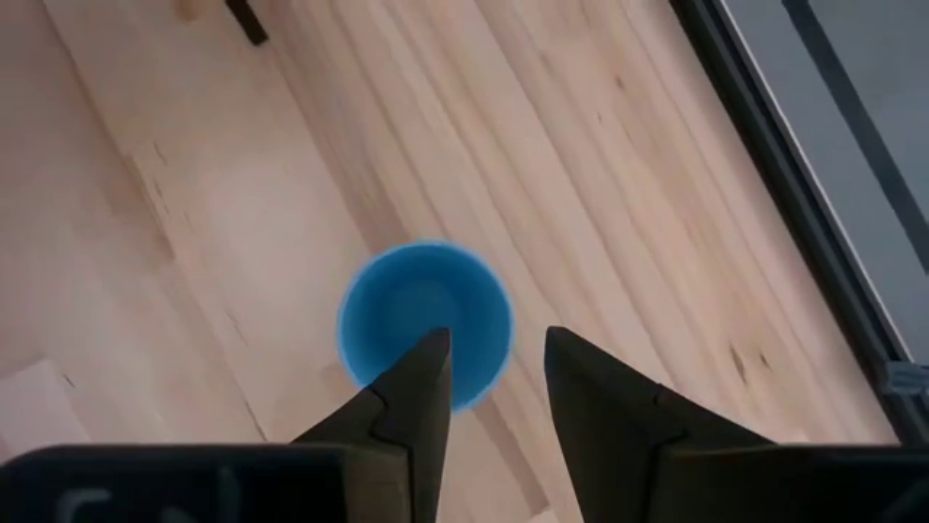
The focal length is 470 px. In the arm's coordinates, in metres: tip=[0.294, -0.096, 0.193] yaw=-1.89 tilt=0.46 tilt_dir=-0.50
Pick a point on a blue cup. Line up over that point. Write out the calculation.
Blue cup: at (427, 288)
Where the gripper would land: (449, 319)
Offset right in the image ≈ -0.014 m
Offset up in the image ≈ 0.021 m
Image right, in the arm's axes = (cos(yaw), sin(yaw)) = (cos(-1.89), sin(-1.89)) = (-0.314, -0.949)
Image up, in the arm's axes = (-sin(yaw), cos(yaw)) = (0.949, -0.314)
Move = offset right * image right + offset up * image up = -0.014 * (-0.314, -0.949) + 0.021 * (0.949, -0.314) = (0.024, 0.007) m
New position = tip + move = (0.294, -0.096) + (0.024, 0.007) = (0.318, -0.089) m
Length of the move = sqrt(0.024^2 + 0.007^2) = 0.025 m
Lined up already (within 0.02 m)? 0.025 >= 0.02, so no
